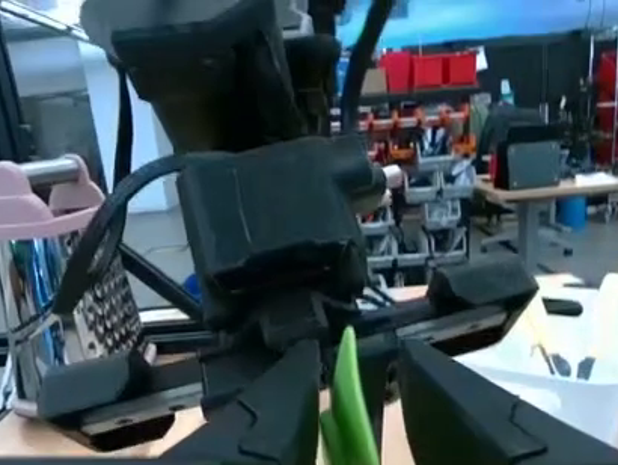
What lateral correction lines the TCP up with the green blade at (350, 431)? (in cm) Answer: 0.2 to the left
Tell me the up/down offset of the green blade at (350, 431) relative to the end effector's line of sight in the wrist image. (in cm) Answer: 1.1 down
